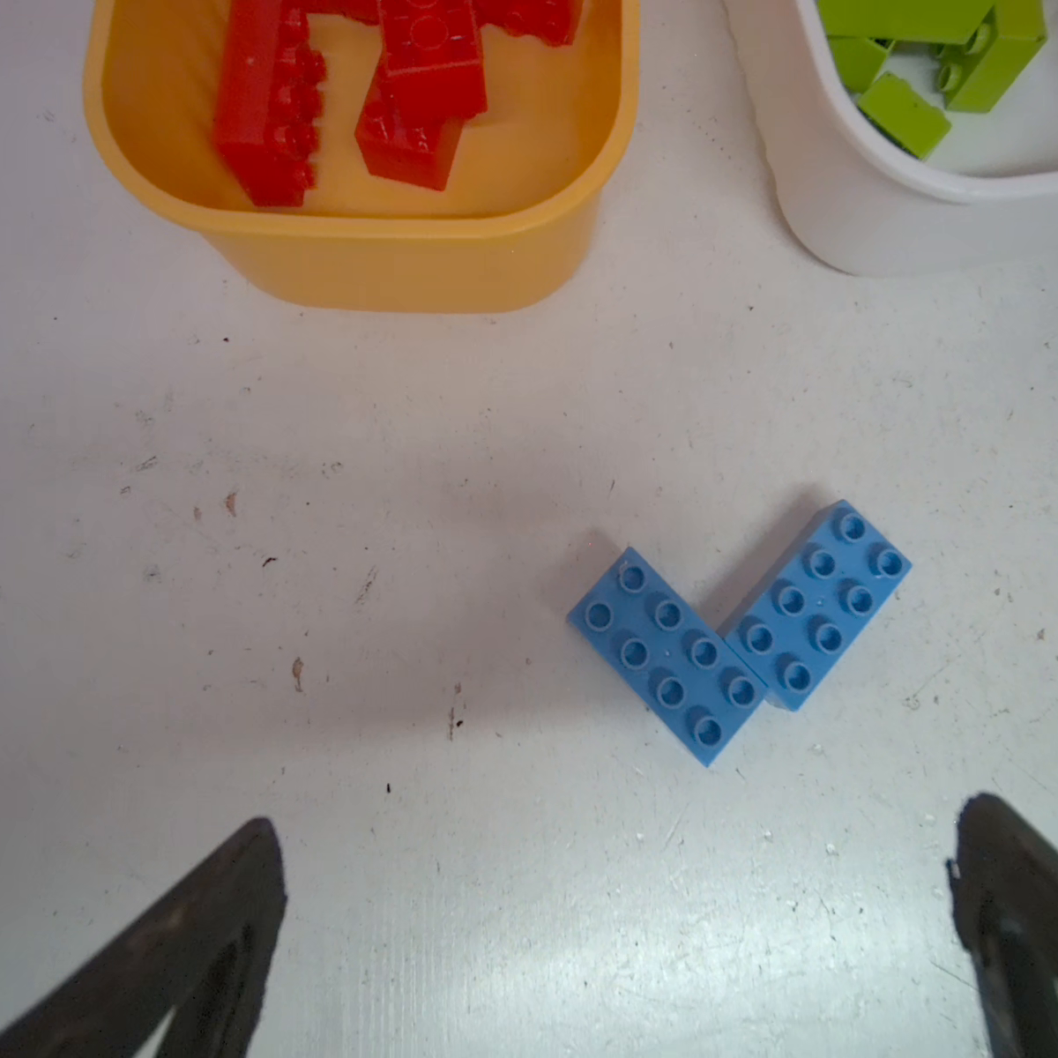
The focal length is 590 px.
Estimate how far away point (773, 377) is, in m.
0.233
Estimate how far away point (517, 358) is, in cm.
23.2
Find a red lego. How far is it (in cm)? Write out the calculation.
Position in the image: (413, 38)
Opposite edges: (381, 64), (481, 54)
Span in the image = √((481 - 381)² + (64 - 54)²) = 100 px
Physical span ≈ 3.4 cm
Distance = focal length · physical span / span in the image = 590 · 3.4 / 100 = 20.1 cm
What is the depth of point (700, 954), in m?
0.195
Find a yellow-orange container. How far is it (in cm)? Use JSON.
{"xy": [484, 244], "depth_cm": 17.1}
